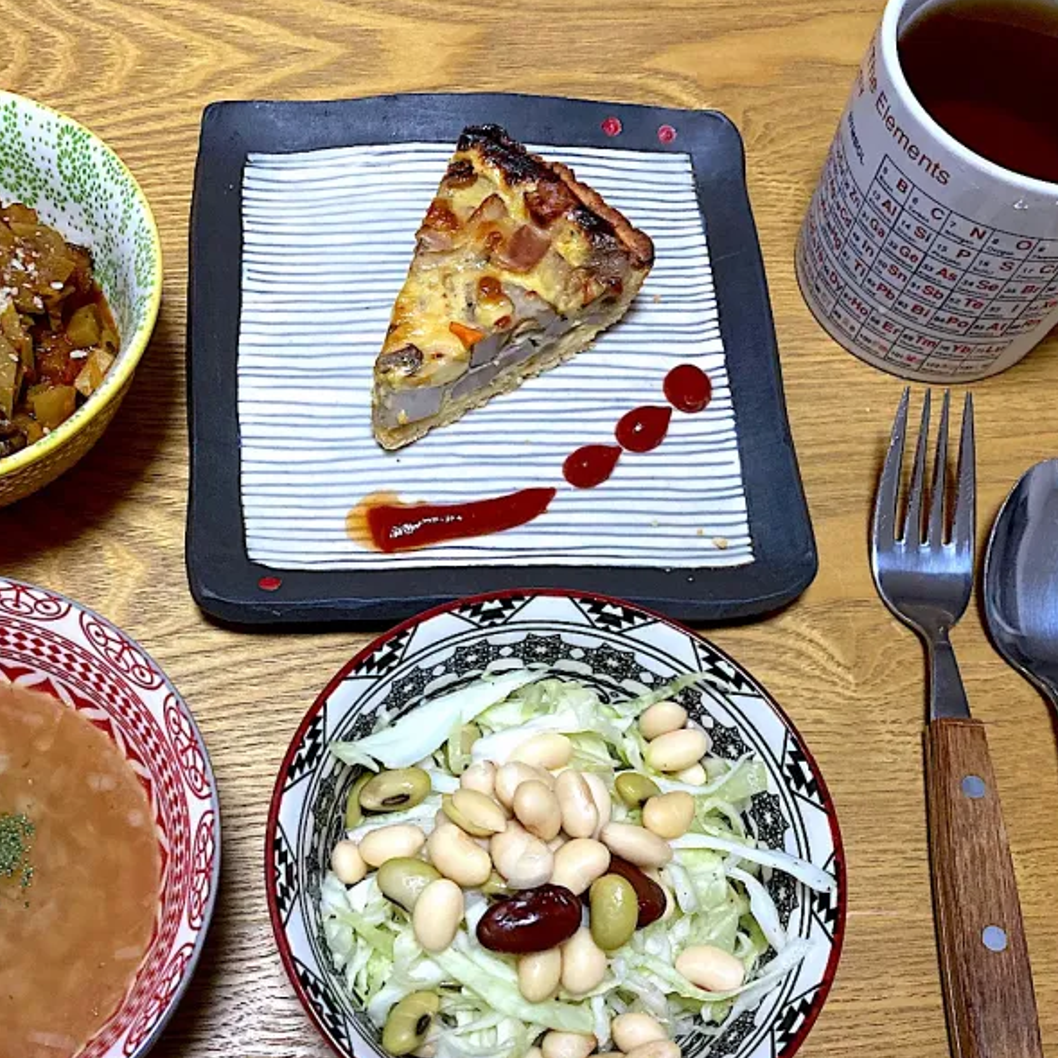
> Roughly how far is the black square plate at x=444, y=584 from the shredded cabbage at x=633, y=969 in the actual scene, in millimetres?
Looks like 128mm.
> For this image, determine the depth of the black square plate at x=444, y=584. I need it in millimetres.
441mm, roughly.
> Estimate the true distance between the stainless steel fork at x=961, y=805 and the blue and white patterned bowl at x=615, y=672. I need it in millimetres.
Somewhere around 103mm.
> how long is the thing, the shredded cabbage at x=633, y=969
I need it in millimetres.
I'd guess 121mm.
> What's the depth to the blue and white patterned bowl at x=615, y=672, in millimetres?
Depth: 391mm.
